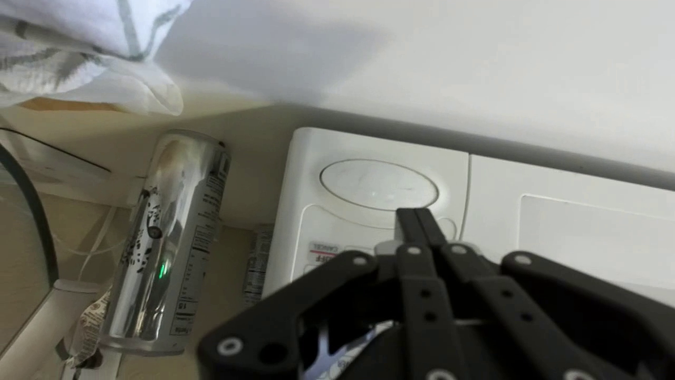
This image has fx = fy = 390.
Please estimate the real-world length of the silver can, taking its longest visible dimension. Roughly is fine. Write numbers in words.
one hundred forty-six millimetres

Next, the distance between the silver can at (168, 243) and the control panel at (311, 222). Roughly is fine. Write numbers in words.
one hundred twelve millimetres

